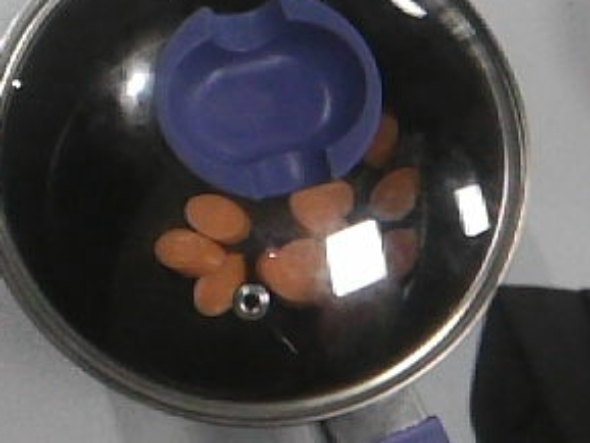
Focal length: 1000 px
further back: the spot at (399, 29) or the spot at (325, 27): The spot at (399, 29).
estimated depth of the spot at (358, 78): 26.9 centimetres.
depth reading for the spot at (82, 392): 37.9 centimetres.
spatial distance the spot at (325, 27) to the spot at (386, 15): 6.1 centimetres.
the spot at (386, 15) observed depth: 32.7 centimetres.
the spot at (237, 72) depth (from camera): 27.3 centimetres.
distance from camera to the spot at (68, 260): 30.2 centimetres.
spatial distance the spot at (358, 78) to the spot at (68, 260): 10.5 centimetres.
